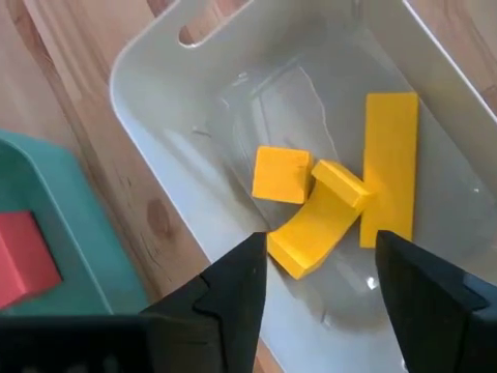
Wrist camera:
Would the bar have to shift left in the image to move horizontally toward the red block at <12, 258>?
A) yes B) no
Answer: A
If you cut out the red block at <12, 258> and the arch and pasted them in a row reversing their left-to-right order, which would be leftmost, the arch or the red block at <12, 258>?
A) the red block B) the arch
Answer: B
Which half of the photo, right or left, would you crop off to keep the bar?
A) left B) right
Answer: A
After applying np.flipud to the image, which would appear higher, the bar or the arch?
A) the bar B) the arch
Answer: B
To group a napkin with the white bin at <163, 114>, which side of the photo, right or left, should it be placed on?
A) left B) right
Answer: A
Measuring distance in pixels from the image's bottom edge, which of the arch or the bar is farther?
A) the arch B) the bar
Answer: B
